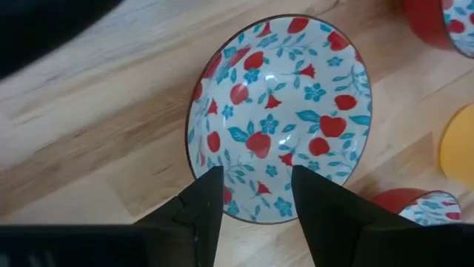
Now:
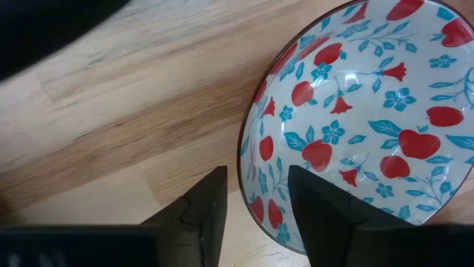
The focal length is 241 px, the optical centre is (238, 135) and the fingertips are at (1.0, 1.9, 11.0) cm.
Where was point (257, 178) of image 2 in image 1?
[206, 165]
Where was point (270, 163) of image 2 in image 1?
[219, 154]
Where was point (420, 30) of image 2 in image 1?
[314, 39]
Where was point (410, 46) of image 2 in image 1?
[312, 51]
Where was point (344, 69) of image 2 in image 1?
[270, 71]
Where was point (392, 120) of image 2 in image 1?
[312, 109]
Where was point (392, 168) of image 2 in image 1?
[317, 148]
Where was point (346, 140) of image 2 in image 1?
[281, 129]
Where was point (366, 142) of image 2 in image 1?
[296, 130]
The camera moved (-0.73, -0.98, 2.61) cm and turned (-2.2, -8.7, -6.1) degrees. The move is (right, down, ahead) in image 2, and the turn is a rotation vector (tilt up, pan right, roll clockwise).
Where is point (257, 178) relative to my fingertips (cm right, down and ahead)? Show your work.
Same point in image 1: (206, 165)
Lens distortion: small
Without the rotation = (206, 165) rotated by (2.2, 8.7, 6.1) degrees = (240, 154)
Disparity in y = 154 - 178 = -24 px
Pixels from centre = 154 - 135 = 19 px
Depth = (focal length × move down - pixels from centre × move ahead) / disparity = (241 × (-0.98) - 19 × 2.61) / (-24) = (-236.18 - 49.59) / (-24) = -285.77 / (-24) = 11.9 cm
Right of the camera = (x - centre x) × depth / focal length = (257 - 238) × 11.9 / 241 = 0.9 cm
Down from the camera = (y - centre y) × depth / focal length = (178 - 135) × 11.9 / 241 = 2.1 cm
From the fingertips = (right, down, depth) - fingertips = (0.9, 2.1, 11.9) - (1.0, 1.9, 11.0) = (-0.1, 0.2, 0.9) cm
Between the fingers? maybe
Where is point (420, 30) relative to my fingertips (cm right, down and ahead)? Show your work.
Same point in image 1: (314, 39)
Lens distortion: small
Without the rotation = (314, 39) rotated by (2.2, 8.7, 6.1) degrees = (370, 33)
Disparity in x = 370 - 420 = -50 px
Pixels from centre = 370 - 238 = 132 px
Depth = (focal length × move right - pixels from centre × move ahead) / disparity = (241 × (-0.73) - 132 × 2.61) / (-50) = (-175.93 - 344.52) / (-50) = -520.45 / (-50) = 10.4 cm
Right of the camera ≈ 8.0 cm
Down from the camera ≈ -4.6 cm
From the fingertips = (right, down, depth) - fingertips = (8.0, -4.6, 10.4) - (1.0, 1.9, 11.0) = (7.0, -6.5, -0.6) cm
Between the fingers? no
